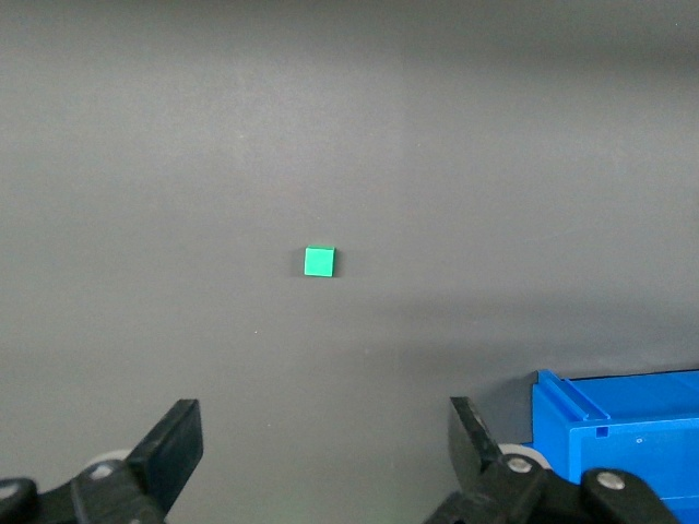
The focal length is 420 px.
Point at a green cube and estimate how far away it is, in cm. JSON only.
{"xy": [320, 262], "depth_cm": 57.9}
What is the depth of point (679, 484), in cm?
63.3
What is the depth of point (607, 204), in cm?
57.2
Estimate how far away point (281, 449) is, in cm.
63.2
